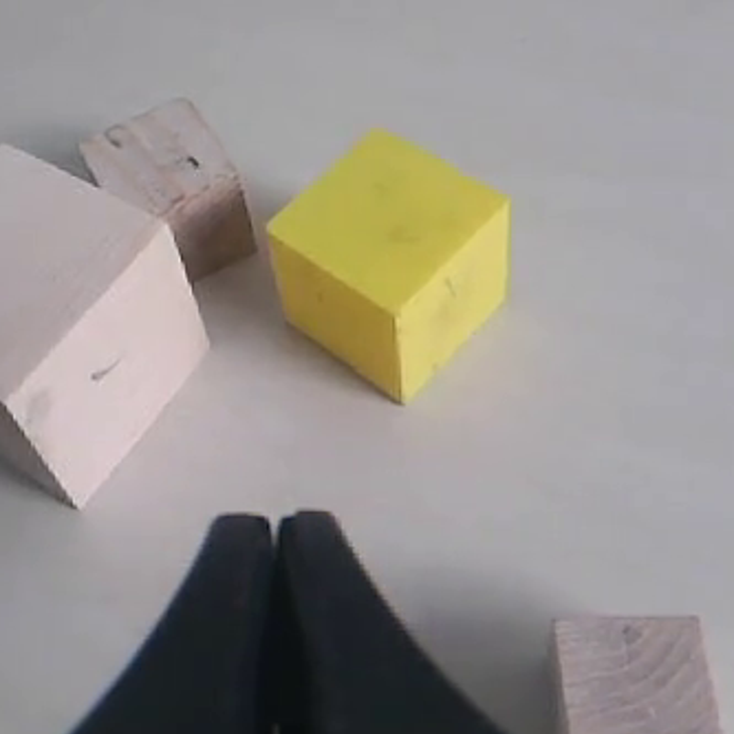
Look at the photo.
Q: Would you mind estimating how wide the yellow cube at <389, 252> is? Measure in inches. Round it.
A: 3
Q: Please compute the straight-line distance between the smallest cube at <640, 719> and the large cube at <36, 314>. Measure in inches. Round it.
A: 8
